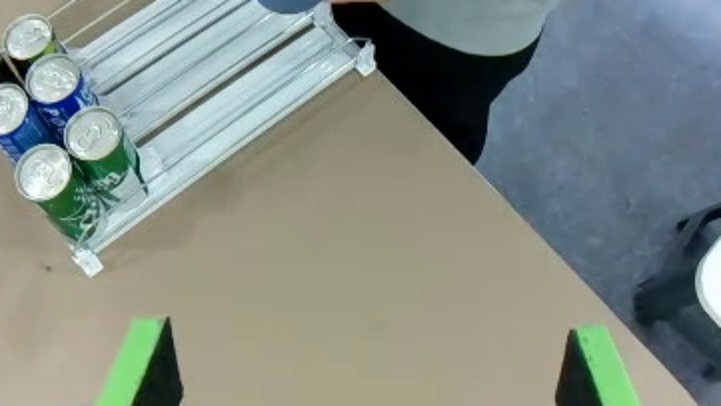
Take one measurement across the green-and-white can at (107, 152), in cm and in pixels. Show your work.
Physical span ≈ 4.7 cm
Opposite edges: (82, 168), (129, 140)
Span in pixels = √((129 - 82)² + (168 - 140)²) = 55 px
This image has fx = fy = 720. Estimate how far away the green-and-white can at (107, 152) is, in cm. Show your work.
Depth = focal length × physical span / span in pixels = 720 × 4.7 / 55 = 61.5 cm
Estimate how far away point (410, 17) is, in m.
0.89
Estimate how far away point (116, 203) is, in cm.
67.7
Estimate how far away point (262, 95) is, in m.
0.77
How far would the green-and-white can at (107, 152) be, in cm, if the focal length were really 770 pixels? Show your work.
Depth = focal length × physical span / span in pixels = 770 × 4.7 / 55 = 65.8 cm
